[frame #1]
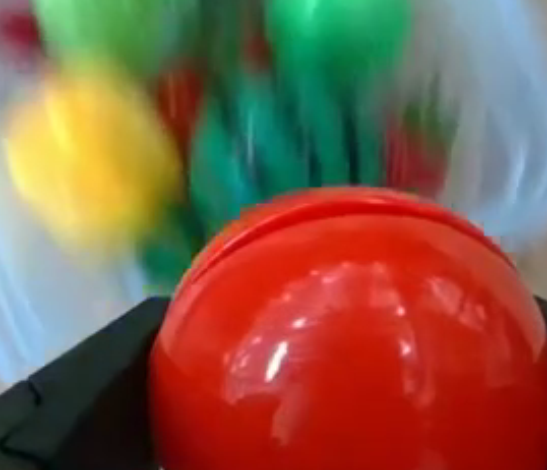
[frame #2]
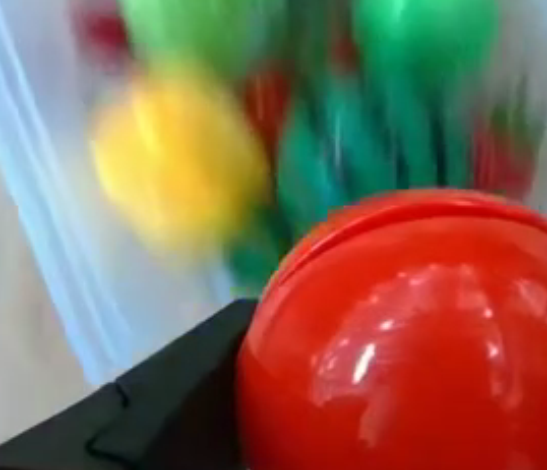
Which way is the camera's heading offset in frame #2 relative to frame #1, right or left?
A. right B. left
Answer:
B. left
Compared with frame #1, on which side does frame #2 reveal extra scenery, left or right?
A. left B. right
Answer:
A. left
